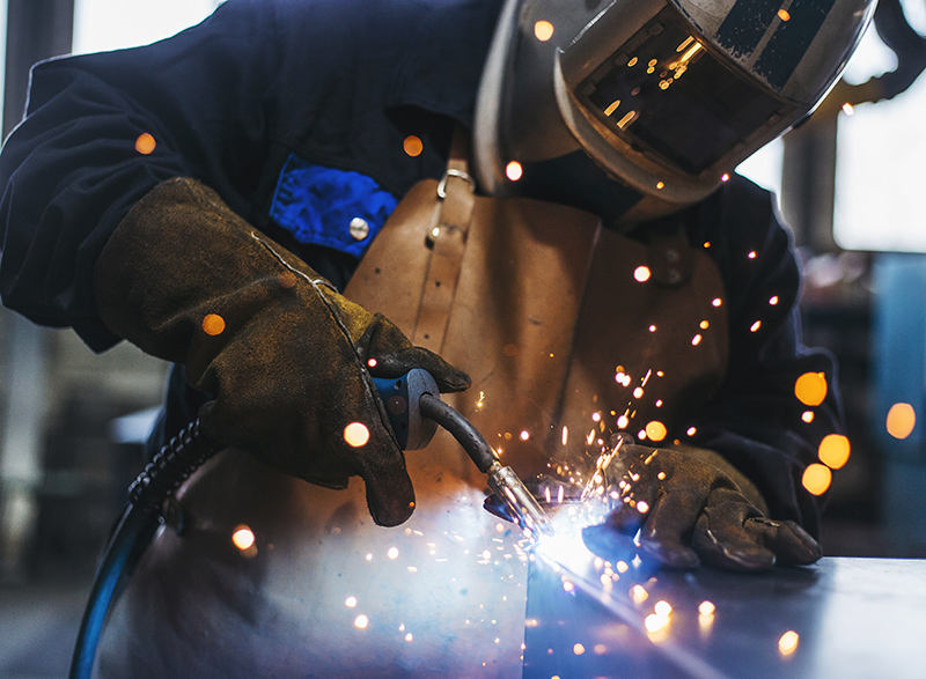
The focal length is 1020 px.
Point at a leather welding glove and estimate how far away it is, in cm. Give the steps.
Location: (262, 341)
Endpoints: (123, 220), (411, 484)
Apparent size = sqrt((411 - 123)^2 + (484 - 220)^2) = 391 px
Real size: about 27.2 cm
Depth = focal length * real size / apparent size = 1020 * 27.2 / 391 = 71.0 cm
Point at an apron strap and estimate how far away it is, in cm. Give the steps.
Location: (447, 246)
Endpoints: (428, 348), (465, 133)
Apparent size = sqrt((465 - 428)^2 + (348 - 133)^2) = 218 px
Real size: about 18.1 cm
Depth = focal length * real size / apparent size = 1020 * 18.1 / 218 = 84.7 cm
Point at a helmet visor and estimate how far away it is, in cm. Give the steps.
Location: (677, 97)
Endpoints: (594, 72), (774, 123)
Apparent size = sqrt((774 - 594)^2 + (123 - 72)^2) = 187 px
Real size: about 14.5 cm
Depth = focal length * real size / apparent size = 1020 * 14.5 / 187 = 79.1 cm
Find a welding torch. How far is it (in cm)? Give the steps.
Location: (421, 428)
Endpoints: (375, 377), (549, 525)
Apparent size = sqrt((549 - 375)^2 + (525 - 377)^2) = 228 px
Real size: about 15.5 cm
Depth = focal length * real size / apparent size = 1020 * 15.5 / 228 = 69.3 cm
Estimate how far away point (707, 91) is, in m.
0.781
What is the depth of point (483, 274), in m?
0.855
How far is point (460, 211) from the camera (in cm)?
85.6
